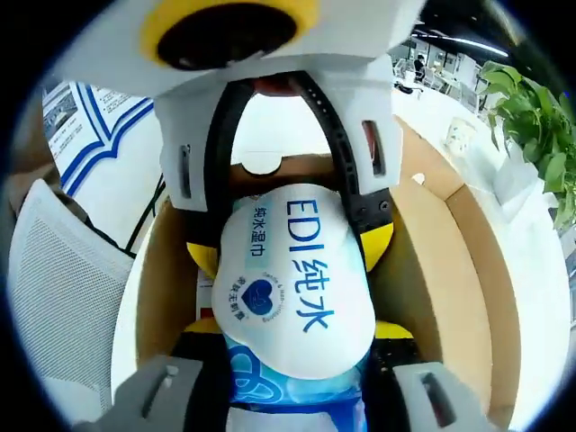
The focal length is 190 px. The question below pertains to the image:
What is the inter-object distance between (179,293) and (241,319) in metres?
0.078

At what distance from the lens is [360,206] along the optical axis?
86 mm

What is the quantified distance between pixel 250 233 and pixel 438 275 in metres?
0.109

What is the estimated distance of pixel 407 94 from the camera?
54.0 centimetres

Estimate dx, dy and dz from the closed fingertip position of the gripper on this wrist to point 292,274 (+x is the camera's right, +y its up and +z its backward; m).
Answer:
(-0.014, 0.036, 0.046)

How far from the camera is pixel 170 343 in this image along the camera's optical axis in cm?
9.0

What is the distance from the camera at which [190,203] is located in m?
0.085

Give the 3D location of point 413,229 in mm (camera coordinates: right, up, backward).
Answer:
(66, 1, -95)

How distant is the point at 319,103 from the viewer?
0.197 feet

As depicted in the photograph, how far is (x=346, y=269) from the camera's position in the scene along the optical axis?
0.086 meters

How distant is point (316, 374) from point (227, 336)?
1.68 inches

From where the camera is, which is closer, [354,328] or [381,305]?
[354,328]

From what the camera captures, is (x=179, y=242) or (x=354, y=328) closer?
(x=354, y=328)

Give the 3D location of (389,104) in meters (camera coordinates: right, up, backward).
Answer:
(0.036, 0.050, -0.056)

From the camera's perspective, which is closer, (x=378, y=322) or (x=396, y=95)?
(x=378, y=322)

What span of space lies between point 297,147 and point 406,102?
527 millimetres

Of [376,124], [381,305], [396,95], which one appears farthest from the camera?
[396,95]

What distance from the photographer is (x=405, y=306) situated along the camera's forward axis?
0.090 m

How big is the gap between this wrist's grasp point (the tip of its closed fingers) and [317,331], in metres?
0.062

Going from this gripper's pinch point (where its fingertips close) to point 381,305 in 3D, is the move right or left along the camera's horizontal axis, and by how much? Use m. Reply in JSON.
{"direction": "right", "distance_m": 0.045}

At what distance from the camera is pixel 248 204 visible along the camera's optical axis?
0.107 meters

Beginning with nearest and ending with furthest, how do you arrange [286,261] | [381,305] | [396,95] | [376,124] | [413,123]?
[376,124] → [286,261] → [381,305] → [413,123] → [396,95]

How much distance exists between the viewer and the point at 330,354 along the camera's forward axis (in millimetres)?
63

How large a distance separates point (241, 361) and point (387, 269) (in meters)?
0.098

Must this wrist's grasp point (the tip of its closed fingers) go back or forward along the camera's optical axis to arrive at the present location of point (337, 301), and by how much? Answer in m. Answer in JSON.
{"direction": "back", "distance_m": 0.052}

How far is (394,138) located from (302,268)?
0.229ft

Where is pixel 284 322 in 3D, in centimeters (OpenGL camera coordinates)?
(-0.5, -3.7, -7.0)
